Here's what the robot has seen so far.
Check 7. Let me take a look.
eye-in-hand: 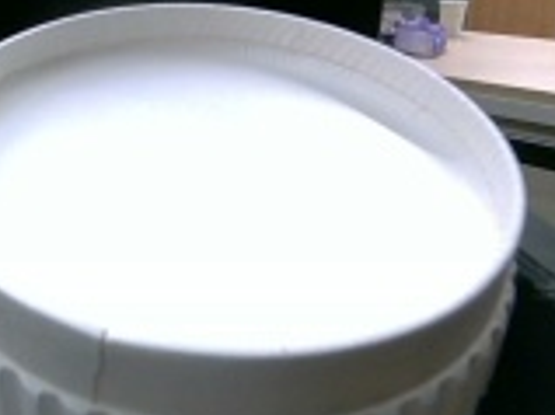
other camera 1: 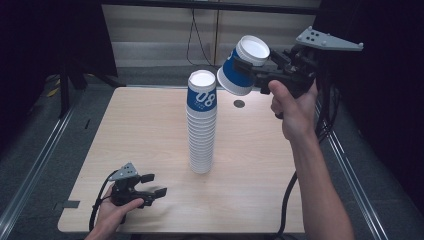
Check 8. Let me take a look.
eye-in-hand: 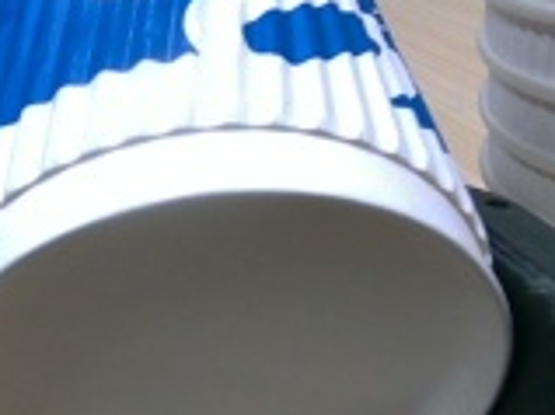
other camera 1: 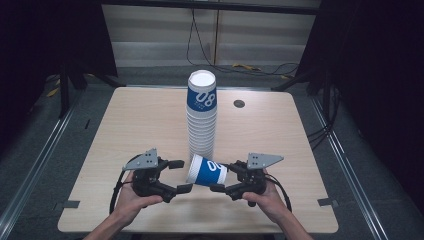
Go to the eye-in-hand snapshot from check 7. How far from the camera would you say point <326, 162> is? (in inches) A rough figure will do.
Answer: It's roughly 3in from the lens.
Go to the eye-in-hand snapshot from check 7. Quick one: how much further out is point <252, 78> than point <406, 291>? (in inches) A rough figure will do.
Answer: 1in farther.
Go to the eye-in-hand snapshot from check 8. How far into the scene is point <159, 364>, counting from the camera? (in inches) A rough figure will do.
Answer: 3in, roughly.
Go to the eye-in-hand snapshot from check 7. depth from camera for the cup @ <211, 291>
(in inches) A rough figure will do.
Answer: Estimated at 3in.
